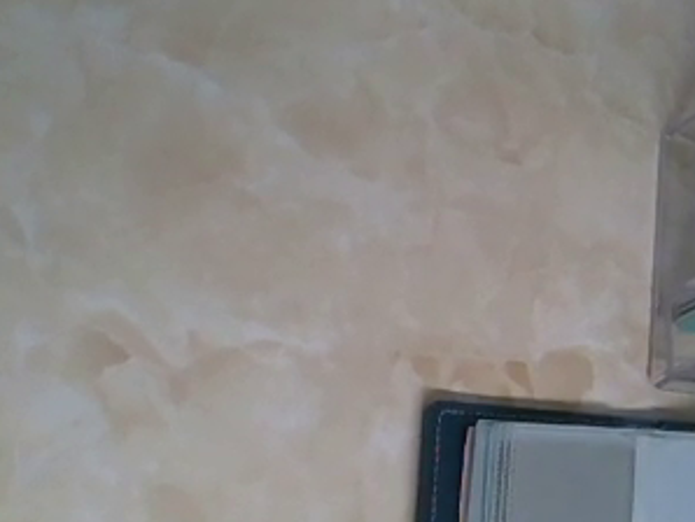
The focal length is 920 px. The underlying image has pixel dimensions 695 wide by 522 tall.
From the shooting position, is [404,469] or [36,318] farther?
[404,469]

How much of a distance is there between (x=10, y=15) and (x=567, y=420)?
0.654 feet

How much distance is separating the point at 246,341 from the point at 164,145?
54mm

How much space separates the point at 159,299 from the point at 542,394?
0.433 ft

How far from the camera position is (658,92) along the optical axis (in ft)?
1.118

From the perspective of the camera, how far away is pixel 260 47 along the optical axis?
0.848 feet

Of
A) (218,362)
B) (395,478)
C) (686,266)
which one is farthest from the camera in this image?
(686,266)

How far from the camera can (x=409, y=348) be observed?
272 millimetres

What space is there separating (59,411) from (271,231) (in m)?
0.073

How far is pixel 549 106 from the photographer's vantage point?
1.022ft

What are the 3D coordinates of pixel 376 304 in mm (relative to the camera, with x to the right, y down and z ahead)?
(9, 13, 269)

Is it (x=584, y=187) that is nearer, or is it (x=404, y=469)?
(x=404, y=469)

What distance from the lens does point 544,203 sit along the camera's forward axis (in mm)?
307

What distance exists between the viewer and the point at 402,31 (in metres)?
0.284

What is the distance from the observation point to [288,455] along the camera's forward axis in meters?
0.248

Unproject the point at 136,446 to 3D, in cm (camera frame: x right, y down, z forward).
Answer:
(-5.2, 4.6, 22.8)

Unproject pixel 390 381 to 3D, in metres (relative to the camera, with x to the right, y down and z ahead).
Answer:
(0.013, 0.035, 0.268)

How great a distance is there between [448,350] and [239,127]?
91mm

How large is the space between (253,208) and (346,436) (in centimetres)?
6.9

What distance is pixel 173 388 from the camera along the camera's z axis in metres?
0.235

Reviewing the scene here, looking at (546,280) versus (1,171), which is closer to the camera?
(1,171)

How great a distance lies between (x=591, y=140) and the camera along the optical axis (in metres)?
0.321

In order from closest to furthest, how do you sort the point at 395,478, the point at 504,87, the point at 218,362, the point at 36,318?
the point at 36,318, the point at 218,362, the point at 395,478, the point at 504,87
